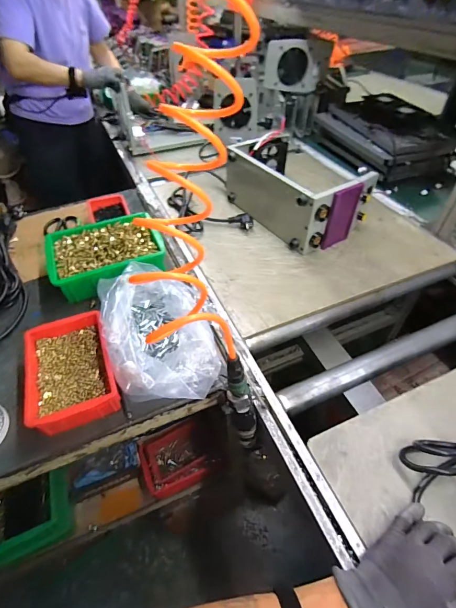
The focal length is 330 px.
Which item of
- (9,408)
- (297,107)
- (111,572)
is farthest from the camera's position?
(297,107)

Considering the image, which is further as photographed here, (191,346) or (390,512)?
(191,346)

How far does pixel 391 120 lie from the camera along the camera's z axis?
3.702 feet

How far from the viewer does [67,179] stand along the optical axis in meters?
1.432

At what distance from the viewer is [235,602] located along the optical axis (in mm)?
338

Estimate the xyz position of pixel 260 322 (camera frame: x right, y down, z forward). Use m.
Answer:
(0.067, 0.039, 0.686)

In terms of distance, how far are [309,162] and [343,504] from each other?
1144 millimetres

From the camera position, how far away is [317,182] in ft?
3.760

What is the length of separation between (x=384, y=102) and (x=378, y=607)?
1.387 m

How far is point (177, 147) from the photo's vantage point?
1307 mm

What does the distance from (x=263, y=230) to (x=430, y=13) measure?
0.568 m

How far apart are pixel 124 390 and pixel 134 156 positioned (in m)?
1.033

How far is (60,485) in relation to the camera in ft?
2.376

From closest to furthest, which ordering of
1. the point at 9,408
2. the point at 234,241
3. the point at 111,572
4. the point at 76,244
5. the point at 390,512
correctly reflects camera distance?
the point at 390,512 < the point at 9,408 < the point at 76,244 < the point at 234,241 < the point at 111,572

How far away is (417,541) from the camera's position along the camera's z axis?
1.278 feet

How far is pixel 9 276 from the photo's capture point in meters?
0.723

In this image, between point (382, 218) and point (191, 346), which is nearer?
point (191, 346)

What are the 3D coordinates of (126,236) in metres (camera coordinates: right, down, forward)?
(-0.243, -0.161, 0.780)

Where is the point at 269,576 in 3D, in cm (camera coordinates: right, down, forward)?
(13.2, 87.0, 101.9)

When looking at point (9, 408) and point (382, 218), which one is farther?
point (382, 218)

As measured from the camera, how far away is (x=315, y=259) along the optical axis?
2.689 ft

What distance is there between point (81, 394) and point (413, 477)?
20.84 inches

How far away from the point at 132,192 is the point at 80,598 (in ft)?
4.156
